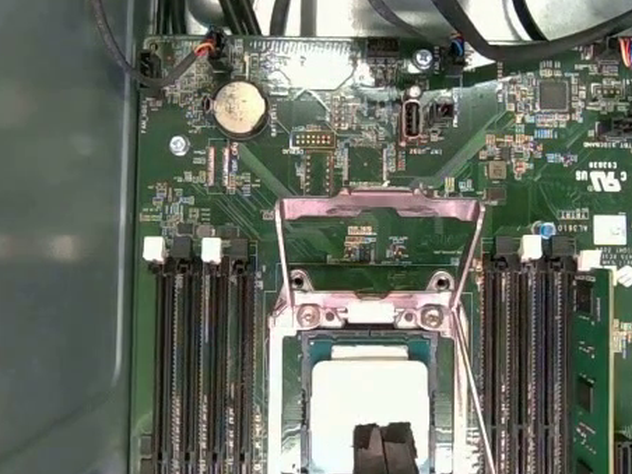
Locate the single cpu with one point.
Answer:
(365, 396)

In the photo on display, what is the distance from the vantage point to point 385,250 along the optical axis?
0.704 ft

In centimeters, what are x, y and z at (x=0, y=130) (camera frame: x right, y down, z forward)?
(-7.4, -2.5, 13.4)

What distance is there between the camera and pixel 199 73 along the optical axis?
21.9cm

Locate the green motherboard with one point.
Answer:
(322, 155)

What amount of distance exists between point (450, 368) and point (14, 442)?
0.473 feet

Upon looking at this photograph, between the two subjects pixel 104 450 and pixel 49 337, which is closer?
pixel 49 337

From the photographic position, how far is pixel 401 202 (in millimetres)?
212

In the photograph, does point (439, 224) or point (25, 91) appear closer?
point (25, 91)

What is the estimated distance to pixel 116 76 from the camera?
0.666 feet

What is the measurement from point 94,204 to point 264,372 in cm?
8.7

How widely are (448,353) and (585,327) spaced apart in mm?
51

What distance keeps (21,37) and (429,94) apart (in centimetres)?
14.0

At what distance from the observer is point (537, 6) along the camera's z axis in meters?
0.226

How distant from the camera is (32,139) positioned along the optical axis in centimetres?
14.9

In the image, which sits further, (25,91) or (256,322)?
(256,322)

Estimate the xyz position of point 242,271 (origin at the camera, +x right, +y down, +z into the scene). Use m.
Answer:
(-0.027, 0.013, 0.207)

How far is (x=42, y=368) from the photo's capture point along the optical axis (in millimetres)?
158

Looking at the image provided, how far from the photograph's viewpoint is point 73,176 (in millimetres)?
173
